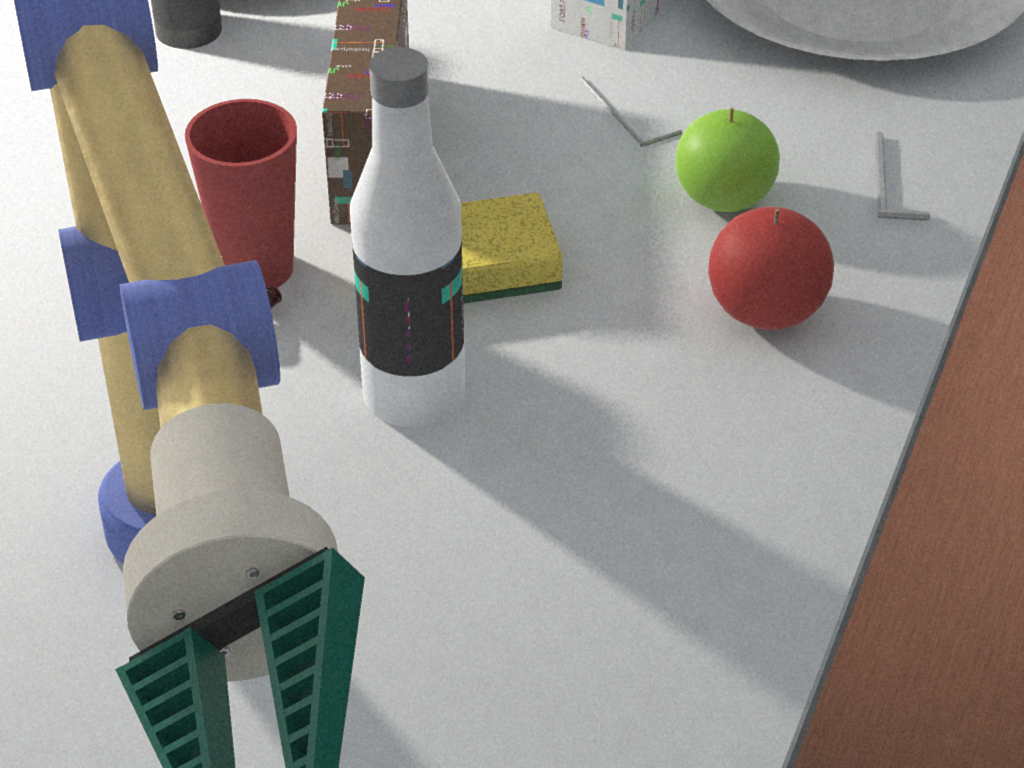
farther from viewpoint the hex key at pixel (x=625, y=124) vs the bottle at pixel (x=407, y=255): hex key
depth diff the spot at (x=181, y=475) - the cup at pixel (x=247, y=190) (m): -0.41
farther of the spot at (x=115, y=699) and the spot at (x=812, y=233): spot at (x=812, y=233)
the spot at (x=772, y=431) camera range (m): 1.22
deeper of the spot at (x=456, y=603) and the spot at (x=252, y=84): spot at (x=252, y=84)
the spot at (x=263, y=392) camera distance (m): 1.24
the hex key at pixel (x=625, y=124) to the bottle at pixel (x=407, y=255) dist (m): 0.34
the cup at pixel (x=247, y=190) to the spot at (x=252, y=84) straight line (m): 0.24
